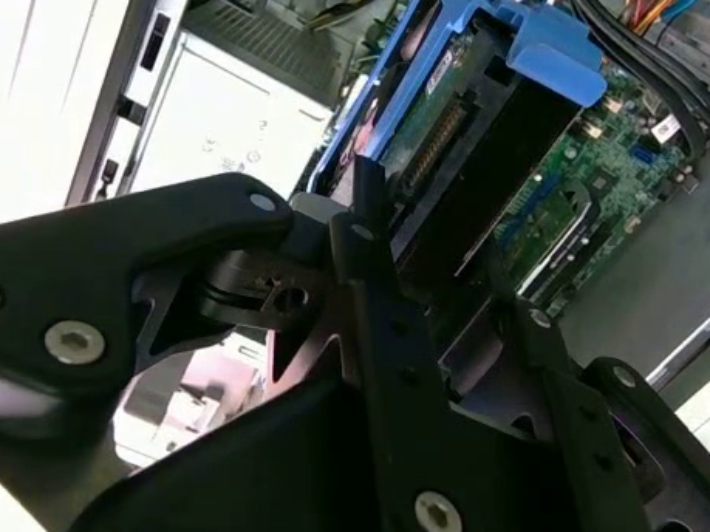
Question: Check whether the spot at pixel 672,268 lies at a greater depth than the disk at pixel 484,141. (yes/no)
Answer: Yes

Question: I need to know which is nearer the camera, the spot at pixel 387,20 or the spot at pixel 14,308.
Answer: The spot at pixel 14,308

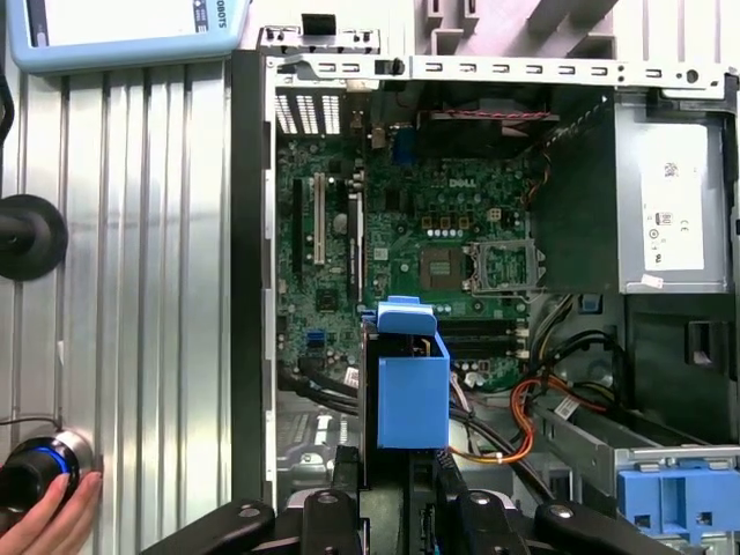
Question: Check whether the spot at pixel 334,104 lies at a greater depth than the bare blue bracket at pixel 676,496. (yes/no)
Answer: Yes

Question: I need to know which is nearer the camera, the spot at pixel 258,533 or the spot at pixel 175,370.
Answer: The spot at pixel 258,533

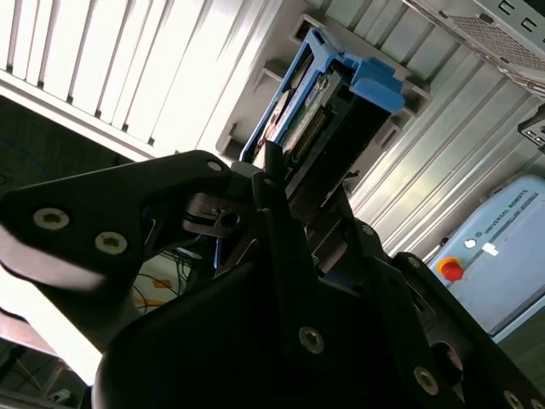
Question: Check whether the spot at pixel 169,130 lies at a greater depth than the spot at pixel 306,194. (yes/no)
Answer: Yes

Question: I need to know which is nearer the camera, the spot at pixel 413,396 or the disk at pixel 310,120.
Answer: The spot at pixel 413,396

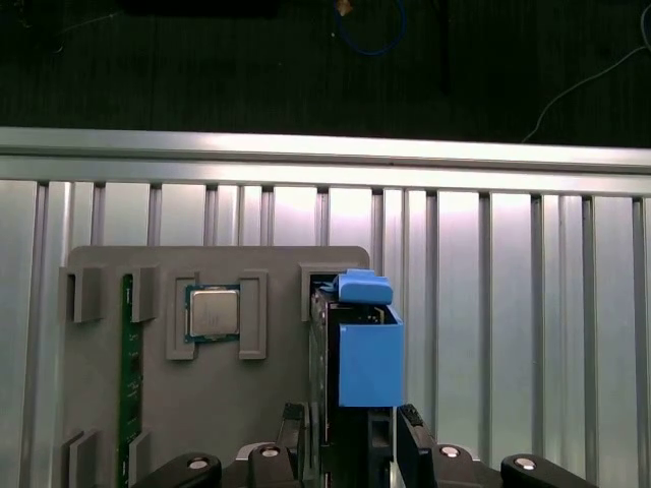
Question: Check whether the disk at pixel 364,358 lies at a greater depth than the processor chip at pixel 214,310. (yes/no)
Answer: No

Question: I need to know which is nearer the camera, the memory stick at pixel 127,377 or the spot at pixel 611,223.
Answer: The memory stick at pixel 127,377

